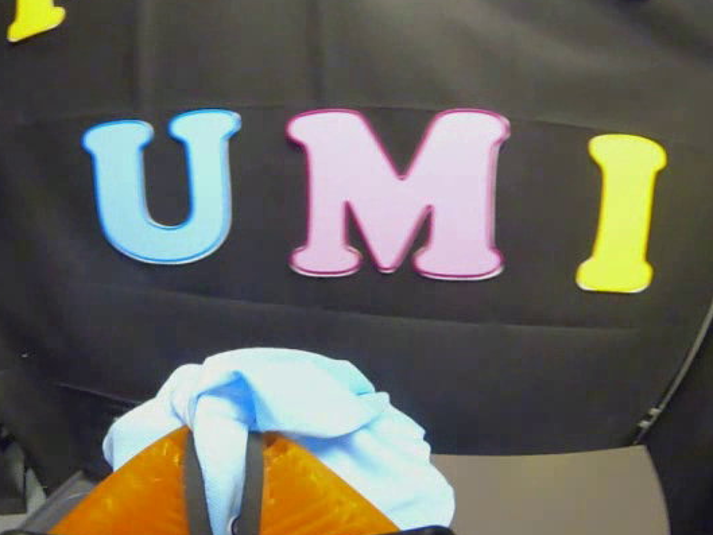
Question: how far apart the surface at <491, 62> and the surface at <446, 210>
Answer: Roughly 28.9 centimeters

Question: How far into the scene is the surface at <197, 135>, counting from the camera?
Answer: Roughly 69.9 centimeters

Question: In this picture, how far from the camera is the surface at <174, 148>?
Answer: Roughly 70.9 centimeters

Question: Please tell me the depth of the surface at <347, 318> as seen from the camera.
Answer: Roughly 76.2 centimeters

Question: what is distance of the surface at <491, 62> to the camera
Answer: Roughly 62.2 centimeters

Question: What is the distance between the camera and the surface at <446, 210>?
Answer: Roughly 69.7 centimeters

